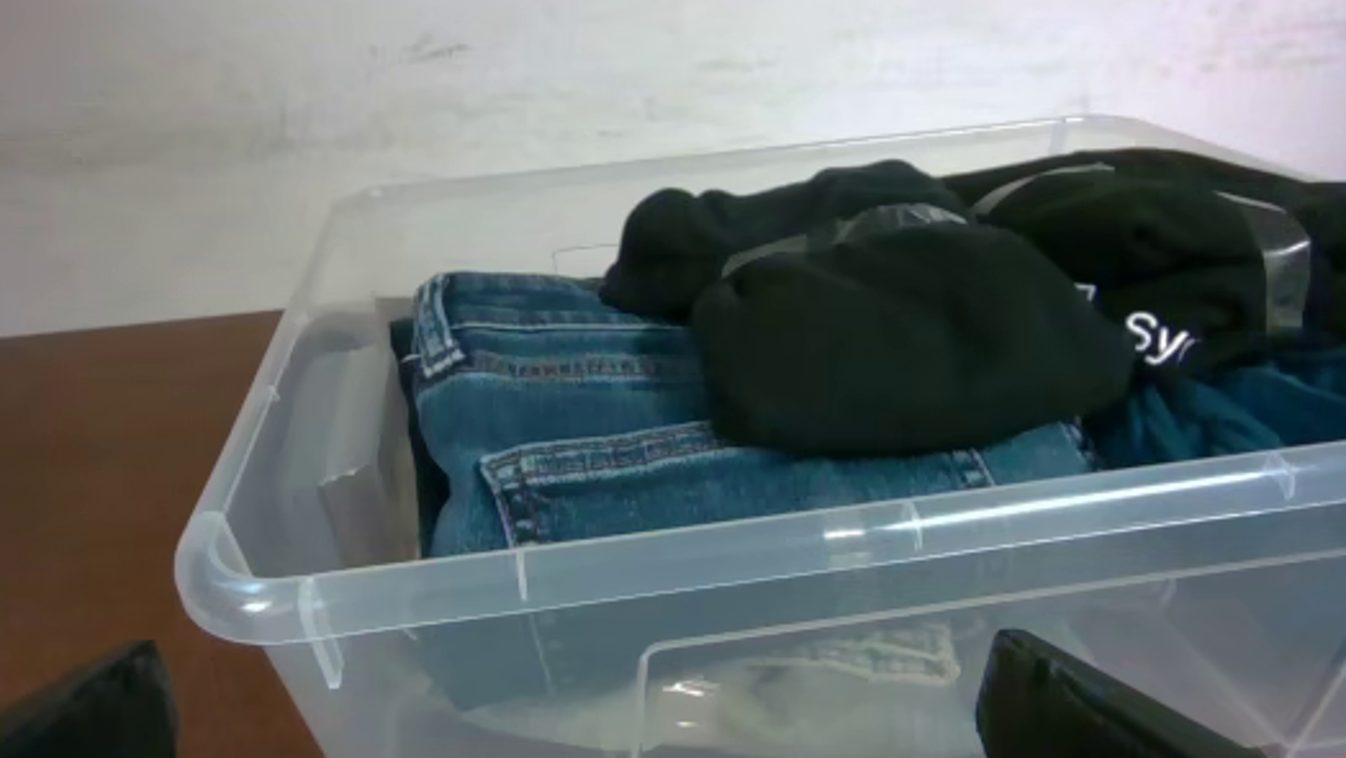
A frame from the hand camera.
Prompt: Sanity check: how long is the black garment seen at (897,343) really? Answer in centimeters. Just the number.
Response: 11.4

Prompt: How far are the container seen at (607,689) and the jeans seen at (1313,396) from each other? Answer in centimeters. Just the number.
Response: 21.3

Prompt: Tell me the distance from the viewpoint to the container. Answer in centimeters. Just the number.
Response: 20.8

